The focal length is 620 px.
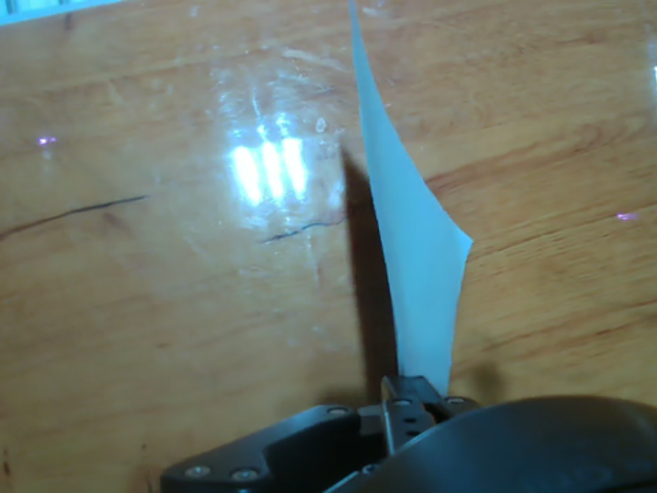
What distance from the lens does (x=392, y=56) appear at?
1.751 feet

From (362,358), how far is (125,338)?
202 millimetres

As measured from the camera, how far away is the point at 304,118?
52.9 centimetres

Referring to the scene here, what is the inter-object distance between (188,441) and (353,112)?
313 mm

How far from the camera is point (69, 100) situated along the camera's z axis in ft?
1.705

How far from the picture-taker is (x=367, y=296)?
53.0cm

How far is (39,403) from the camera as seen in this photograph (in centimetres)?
51.3

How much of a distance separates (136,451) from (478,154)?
0.385 metres

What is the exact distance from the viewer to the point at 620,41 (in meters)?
0.543

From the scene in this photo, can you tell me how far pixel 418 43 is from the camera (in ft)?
1.755

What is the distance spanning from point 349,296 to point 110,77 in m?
0.277

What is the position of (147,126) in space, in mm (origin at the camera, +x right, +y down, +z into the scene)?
(-155, -102, 523)

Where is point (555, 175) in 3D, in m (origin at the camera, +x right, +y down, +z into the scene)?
(0.193, -0.060, 0.539)

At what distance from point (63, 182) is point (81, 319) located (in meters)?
0.117

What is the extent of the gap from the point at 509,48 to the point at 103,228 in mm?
379

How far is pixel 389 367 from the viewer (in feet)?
1.740

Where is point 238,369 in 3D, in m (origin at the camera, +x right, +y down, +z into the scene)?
(-0.076, 0.104, 0.524)

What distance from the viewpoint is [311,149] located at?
52.9 cm
